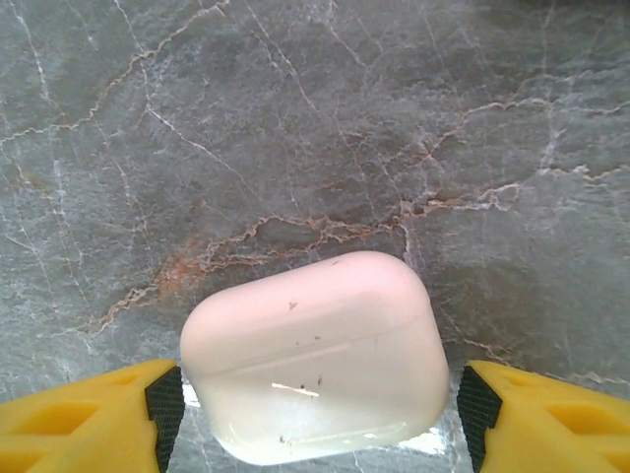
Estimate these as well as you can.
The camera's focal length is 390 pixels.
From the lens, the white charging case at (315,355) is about 82 millimeters away.
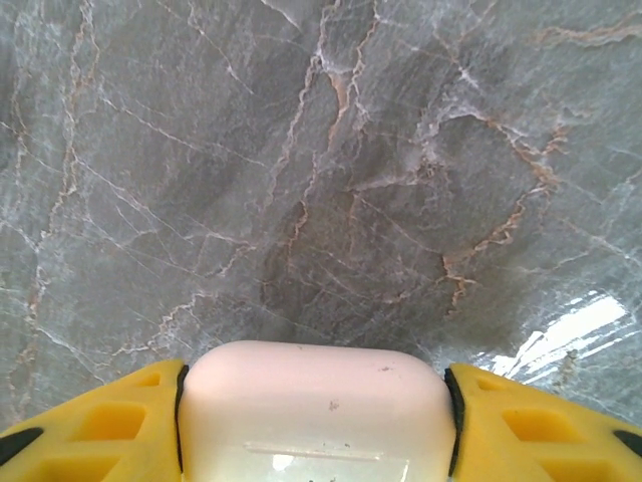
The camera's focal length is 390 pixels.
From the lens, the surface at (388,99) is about 89 millimeters away.
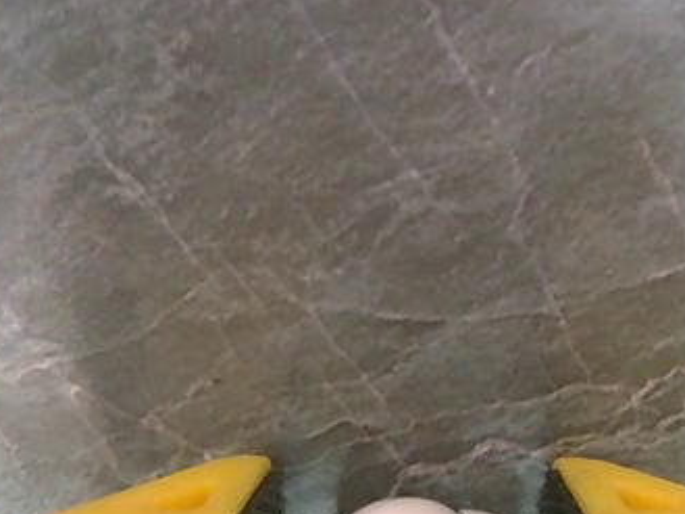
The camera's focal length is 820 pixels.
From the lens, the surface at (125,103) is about 77 millimeters away.
